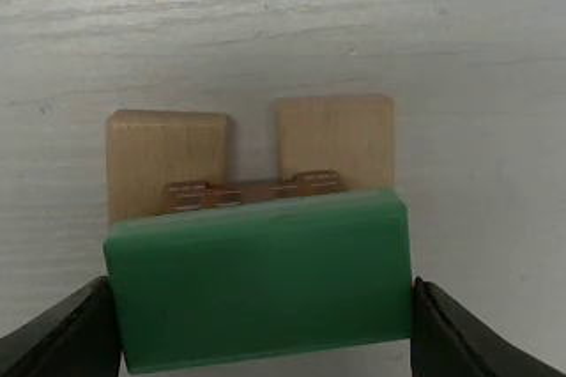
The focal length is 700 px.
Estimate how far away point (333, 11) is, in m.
0.181
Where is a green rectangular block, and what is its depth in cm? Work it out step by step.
Position in the image: (287, 276)
Endpoints: (116, 299), (409, 260)
Apparent size = sqrt((409 - 116)**2 + (299 - 260)**2) = 296 px
Physical size ~ 5.9 cm
Distance = focal length * physical size / apparent size = 700 * 5.9 / 296 = 14.0 cm
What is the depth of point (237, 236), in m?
0.137
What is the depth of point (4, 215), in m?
0.188
